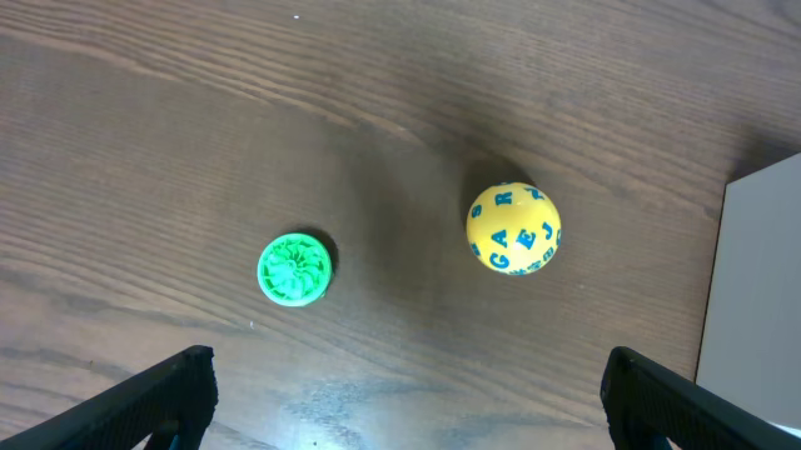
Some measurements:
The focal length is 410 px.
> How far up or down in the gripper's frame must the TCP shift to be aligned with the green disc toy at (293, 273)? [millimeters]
Shift 83 mm down.
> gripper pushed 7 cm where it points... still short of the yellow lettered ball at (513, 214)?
yes
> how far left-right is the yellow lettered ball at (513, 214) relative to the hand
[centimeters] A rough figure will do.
Around 7 cm right.
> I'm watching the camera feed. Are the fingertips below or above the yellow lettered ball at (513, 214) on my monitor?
In the image, the fingertips are below the yellow lettered ball at (513, 214).
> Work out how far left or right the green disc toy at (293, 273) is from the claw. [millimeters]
77 mm left, approximately.
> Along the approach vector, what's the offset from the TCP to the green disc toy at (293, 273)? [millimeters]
171 mm more.
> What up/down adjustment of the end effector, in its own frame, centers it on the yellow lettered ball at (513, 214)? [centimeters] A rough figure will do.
Move 4 cm down.
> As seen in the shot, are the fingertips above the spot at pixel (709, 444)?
Yes.
